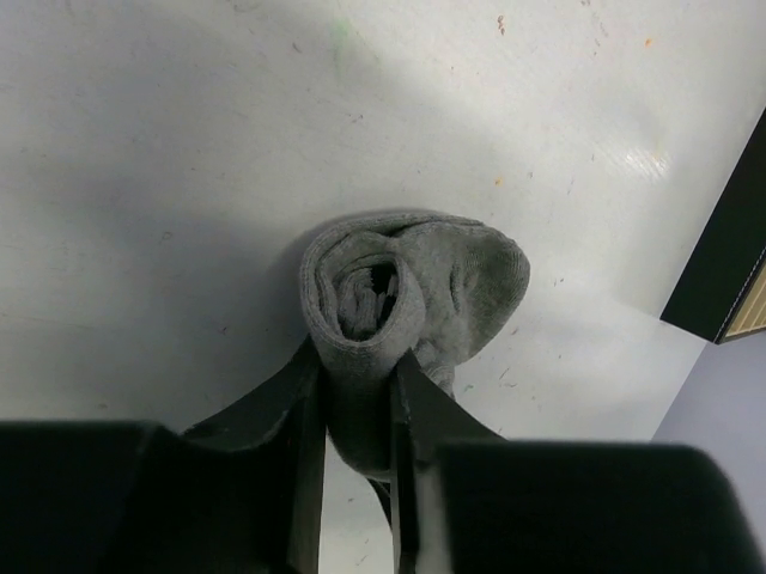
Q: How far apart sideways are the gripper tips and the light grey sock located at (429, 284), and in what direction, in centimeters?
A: Right by 2.1 centimeters
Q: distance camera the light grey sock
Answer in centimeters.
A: 15.5 centimeters
